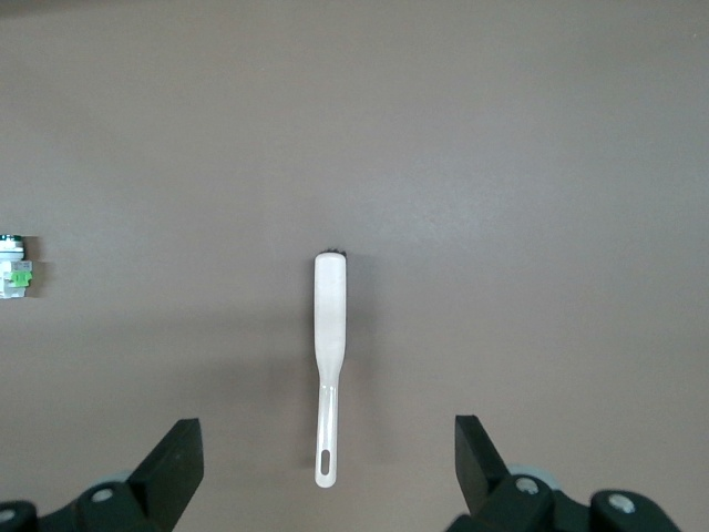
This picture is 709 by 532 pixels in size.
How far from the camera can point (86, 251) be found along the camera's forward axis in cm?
57.9

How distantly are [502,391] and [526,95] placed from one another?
392mm

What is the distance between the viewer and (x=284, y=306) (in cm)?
57.8

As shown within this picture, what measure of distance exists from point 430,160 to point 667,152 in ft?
1.016

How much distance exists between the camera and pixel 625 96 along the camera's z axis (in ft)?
1.811

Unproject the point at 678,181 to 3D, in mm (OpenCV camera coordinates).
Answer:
(421, -113, 556)

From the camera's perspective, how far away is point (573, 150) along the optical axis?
55.7cm

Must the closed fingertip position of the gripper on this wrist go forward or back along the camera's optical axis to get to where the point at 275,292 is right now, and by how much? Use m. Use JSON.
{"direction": "forward", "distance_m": 0.414}

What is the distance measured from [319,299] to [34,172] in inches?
16.85

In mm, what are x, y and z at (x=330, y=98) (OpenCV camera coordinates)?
(-35, -222, 561)

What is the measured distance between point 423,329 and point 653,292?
308 mm

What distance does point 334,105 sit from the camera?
561mm

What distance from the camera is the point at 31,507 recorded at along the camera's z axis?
104 millimetres

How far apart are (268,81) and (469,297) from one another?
0.389 m

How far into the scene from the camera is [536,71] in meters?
0.553

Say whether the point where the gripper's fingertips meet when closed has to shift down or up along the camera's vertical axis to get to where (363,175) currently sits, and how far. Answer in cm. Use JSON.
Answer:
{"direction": "up", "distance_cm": 18.1}

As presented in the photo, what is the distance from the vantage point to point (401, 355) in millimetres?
577

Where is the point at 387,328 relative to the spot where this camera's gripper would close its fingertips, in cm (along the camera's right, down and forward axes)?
(5.1, 2.2, 41.3)

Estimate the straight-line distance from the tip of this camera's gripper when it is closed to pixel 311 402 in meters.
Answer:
0.440

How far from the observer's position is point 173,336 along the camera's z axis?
22.88 inches

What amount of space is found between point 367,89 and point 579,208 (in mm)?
320

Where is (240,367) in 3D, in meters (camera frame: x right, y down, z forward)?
(-0.158, 0.135, 0.582)
